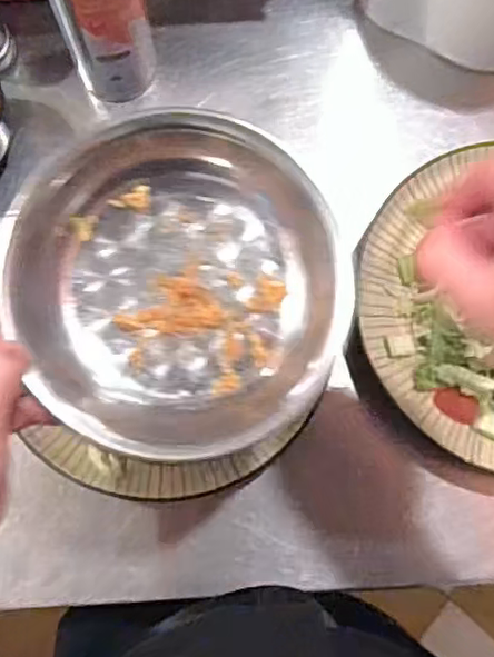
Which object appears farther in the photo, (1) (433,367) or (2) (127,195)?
(1) (433,367)

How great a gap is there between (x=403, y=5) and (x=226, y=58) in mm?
150

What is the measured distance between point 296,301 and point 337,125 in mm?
244

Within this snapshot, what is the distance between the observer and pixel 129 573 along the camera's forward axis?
50.5 centimetres

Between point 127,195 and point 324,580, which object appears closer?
point 127,195

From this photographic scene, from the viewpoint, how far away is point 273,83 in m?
0.559

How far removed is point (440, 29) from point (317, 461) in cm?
35.9

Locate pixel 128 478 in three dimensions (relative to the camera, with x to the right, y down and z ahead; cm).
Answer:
(-8.1, 10.1, 47.7)

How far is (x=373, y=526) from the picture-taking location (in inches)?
20.09

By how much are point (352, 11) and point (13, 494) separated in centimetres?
46.7

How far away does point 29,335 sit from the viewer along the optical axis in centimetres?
34.7

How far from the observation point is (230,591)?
498 millimetres

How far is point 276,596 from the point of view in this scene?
492 millimetres

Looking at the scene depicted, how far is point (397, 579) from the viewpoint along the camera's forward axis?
0.504 meters

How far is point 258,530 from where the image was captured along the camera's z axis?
0.502m

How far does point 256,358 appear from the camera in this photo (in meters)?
0.372

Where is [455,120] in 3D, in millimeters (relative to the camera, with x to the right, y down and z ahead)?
(170, -170, 560)

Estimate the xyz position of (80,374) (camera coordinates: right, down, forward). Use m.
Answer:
(-0.086, 0.023, 0.358)

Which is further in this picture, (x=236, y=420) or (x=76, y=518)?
(x=76, y=518)

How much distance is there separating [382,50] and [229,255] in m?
0.302

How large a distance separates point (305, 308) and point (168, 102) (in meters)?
0.271
